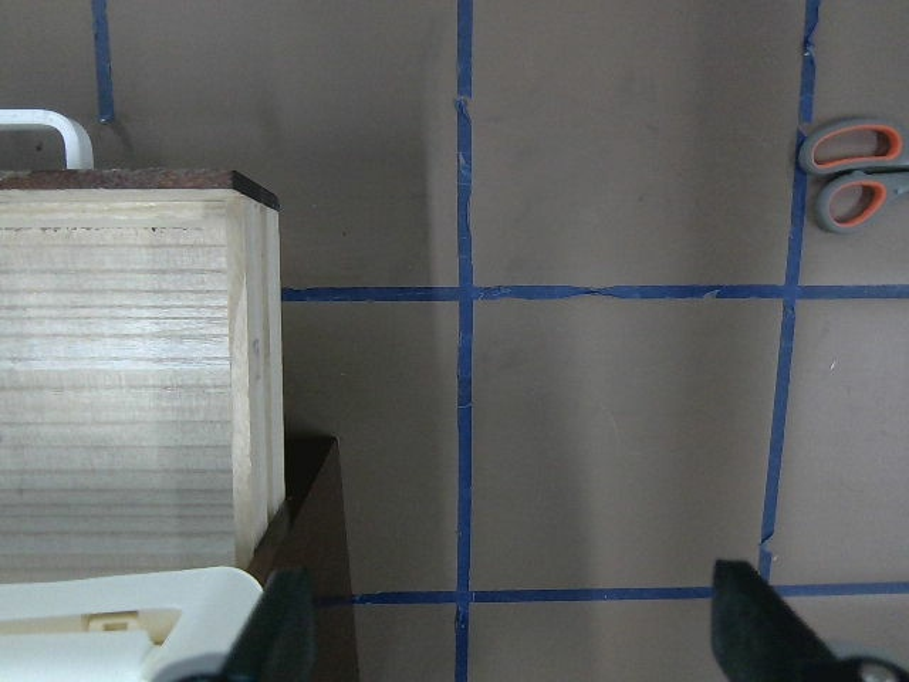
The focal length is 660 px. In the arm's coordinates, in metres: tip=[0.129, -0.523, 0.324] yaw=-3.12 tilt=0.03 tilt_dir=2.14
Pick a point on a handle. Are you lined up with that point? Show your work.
Handle: at (821, 138)
Where the gripper would land: (468, 367)
Error right in the image ≈ 0.248 m
Error up in the image ≈ 0.158 m
Image right, in the arm's axes = (cos(yaw), sin(yaw)) = (cos(-3.12), sin(-3.12)) = (-1.000, -0.022)
Image up, in the arm's axes = (-sin(yaw), cos(yaw)) = (0.022, -1.000)
Move = error right * image right + error up * image up = 0.248 * (-1.000, -0.022) + 0.158 * (0.022, -1.000) = (-0.245, -0.163) m
New position = tip + move = (0.129, -0.523) + (-0.245, -0.163) = (-0.116, -0.686) m
Distance to move = sqrt((-0.245)^2 + (-0.163)^2) = 0.294 m
Lined up (within 0.02 m)? 0.294 >= 0.02, so no
